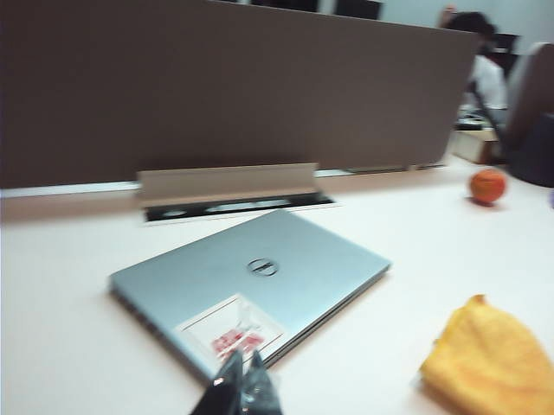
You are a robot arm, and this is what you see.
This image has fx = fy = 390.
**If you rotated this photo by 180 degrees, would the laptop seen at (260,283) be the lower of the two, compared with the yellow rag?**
yes

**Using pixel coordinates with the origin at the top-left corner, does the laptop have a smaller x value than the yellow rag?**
yes

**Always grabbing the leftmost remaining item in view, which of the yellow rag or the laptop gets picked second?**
the yellow rag

